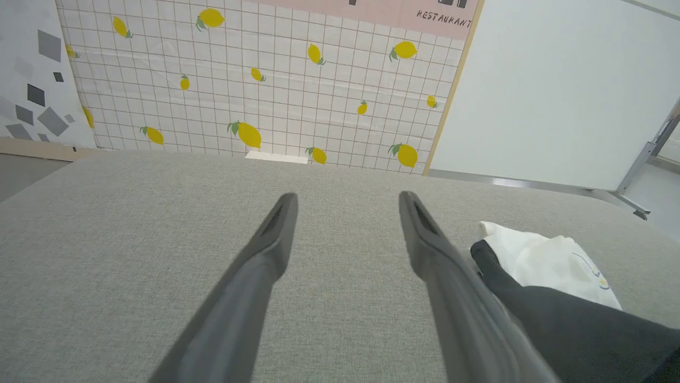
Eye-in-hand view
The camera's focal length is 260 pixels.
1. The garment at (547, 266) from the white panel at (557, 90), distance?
1.124 m
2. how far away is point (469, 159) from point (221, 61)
1.080 m
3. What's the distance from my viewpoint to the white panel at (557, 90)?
1.032 m
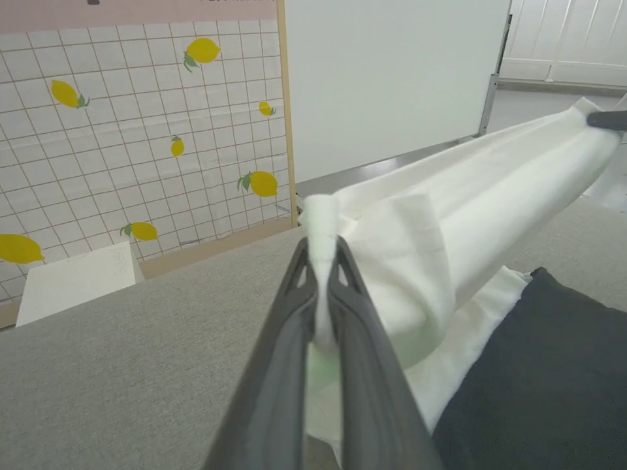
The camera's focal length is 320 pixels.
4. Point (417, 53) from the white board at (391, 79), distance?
0.140 m
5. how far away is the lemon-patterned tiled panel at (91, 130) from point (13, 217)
0.256 m
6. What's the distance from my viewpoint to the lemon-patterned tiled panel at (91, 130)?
0.651 m
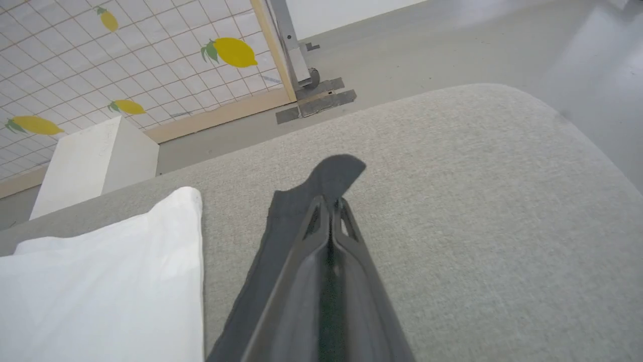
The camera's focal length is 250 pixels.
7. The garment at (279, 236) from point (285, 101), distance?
0.664 m
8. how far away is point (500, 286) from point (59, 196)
0.876 m
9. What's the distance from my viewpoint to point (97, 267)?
0.200 m
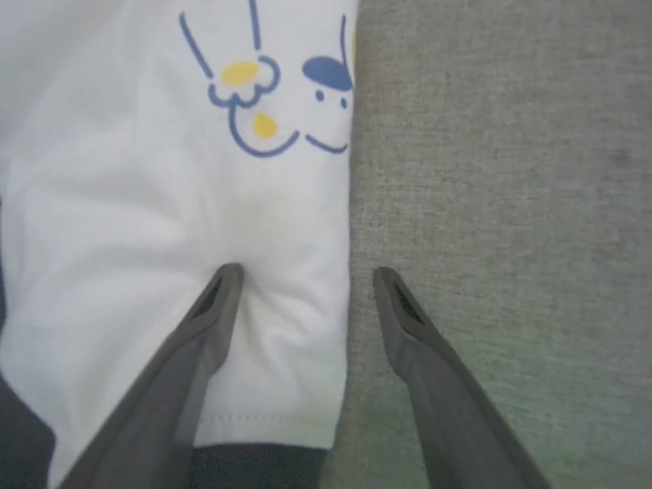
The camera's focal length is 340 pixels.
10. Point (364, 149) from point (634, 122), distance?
0.069 m
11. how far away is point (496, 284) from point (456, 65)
0.067 m
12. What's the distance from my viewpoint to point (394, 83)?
0.109 m
